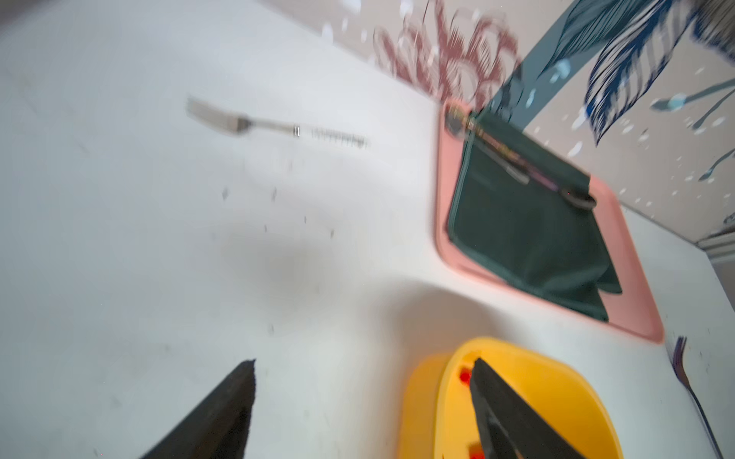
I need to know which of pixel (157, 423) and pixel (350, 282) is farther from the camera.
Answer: pixel (350, 282)
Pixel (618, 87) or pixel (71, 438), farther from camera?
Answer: pixel (618, 87)
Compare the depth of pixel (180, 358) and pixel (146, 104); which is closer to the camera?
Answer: pixel (180, 358)
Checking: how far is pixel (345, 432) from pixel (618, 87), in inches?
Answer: 21.0
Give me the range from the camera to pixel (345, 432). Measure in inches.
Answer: 7.4
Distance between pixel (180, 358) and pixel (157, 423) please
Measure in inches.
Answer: 1.3
